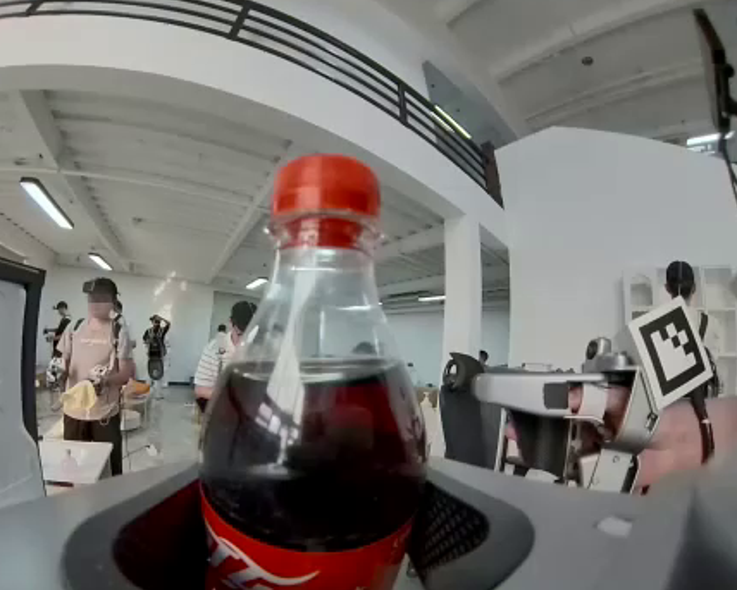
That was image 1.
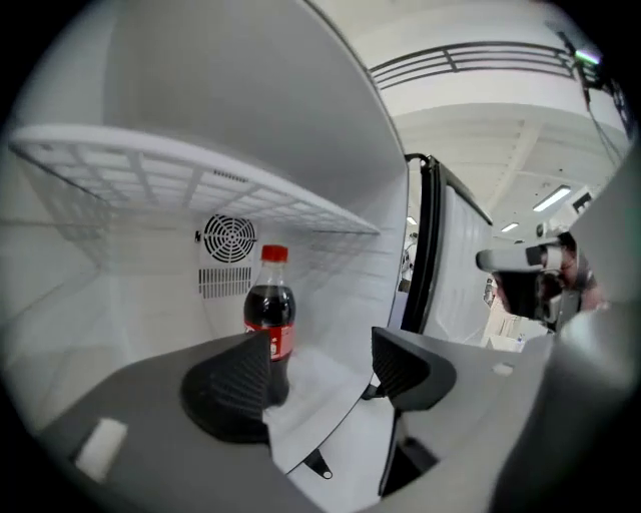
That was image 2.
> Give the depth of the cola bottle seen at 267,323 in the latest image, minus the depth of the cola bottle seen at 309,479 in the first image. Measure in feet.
0.3 ft
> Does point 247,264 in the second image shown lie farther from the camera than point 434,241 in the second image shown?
yes
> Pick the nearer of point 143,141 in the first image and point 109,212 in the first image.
point 143,141 in the first image
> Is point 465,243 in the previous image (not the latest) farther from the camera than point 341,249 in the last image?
yes
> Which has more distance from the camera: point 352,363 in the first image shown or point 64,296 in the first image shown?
point 64,296 in the first image shown
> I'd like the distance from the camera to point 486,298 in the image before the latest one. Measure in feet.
14.5 ft
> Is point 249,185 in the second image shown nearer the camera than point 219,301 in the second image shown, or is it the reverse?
point 249,185 in the second image shown
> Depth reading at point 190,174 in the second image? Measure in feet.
0.2 ft
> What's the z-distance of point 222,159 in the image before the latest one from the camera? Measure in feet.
6.1 ft
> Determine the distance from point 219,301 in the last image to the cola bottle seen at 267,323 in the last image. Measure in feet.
0.4 ft
